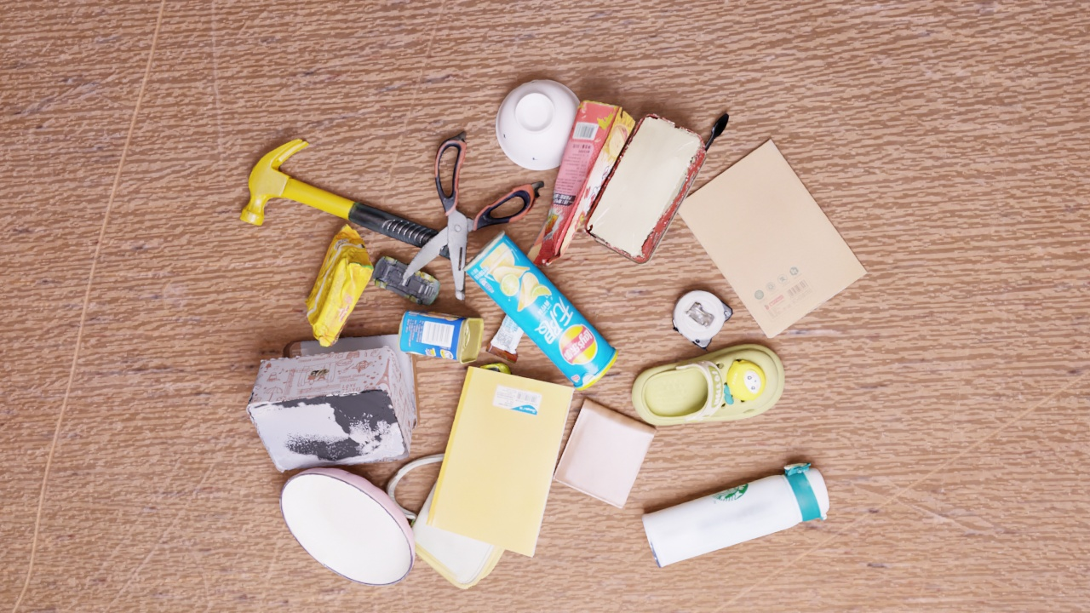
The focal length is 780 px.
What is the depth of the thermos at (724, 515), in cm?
96.5
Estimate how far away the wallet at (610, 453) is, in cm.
100.6
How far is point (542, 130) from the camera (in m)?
0.957
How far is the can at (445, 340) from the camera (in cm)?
98.5
